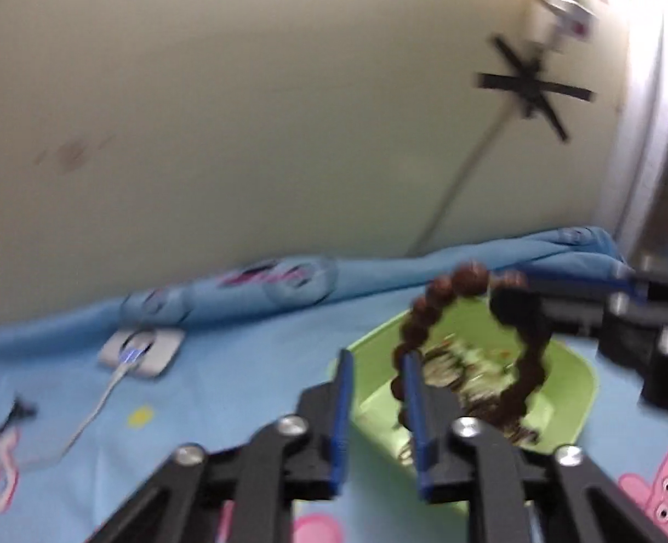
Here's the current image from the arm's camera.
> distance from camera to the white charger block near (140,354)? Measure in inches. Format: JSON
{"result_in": 12.0}
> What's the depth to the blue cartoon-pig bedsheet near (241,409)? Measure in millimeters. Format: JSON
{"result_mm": 266}
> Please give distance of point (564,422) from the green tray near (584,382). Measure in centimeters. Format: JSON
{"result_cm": 3.8}
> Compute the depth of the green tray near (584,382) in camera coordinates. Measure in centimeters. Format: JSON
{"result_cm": 20.5}
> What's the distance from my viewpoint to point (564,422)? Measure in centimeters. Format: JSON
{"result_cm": 19.7}
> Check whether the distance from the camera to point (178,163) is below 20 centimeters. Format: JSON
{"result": false}
